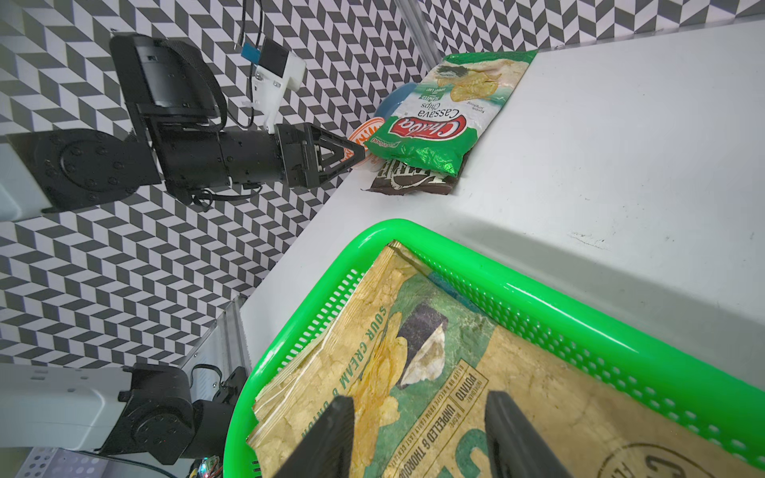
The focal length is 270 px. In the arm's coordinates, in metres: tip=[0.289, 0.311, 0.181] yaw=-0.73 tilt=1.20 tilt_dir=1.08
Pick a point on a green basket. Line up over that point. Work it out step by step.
Green basket: at (681, 387)
Spot straight below the gripper: (511, 444)
Error right in the picture ≈ 0.095 m
Error up in the picture ≈ 0.010 m
Picture right, in the arm's axes = (cos(yaw), sin(yaw)) = (cos(-0.73), sin(-0.73)) = (0.745, -0.667)
Picture up, in the arm's axes = (-sin(yaw), cos(yaw)) = (0.667, 0.745)
Move = error right · picture right + error up · picture up = 0.095 · (0.745, -0.667) + 0.010 · (0.667, 0.745) = (0.077, -0.056) m
Target = tip + move = (0.289, 0.311) + (0.077, -0.056) = (0.366, 0.255) m
Length of the move = √(0.077² + (-0.056)²) = 0.095 m
Lined up to begin with (within 0.02 m)? 0.095 ≥ 0.02, so no
